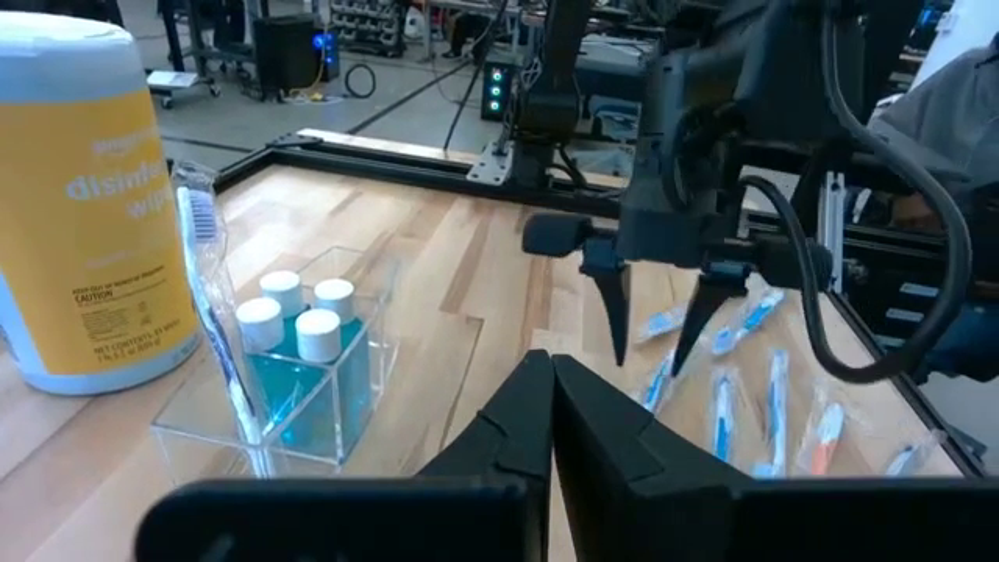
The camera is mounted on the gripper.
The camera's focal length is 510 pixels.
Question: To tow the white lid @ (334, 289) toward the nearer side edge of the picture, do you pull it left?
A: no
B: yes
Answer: B

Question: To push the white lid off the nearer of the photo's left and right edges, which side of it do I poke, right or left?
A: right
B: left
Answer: A

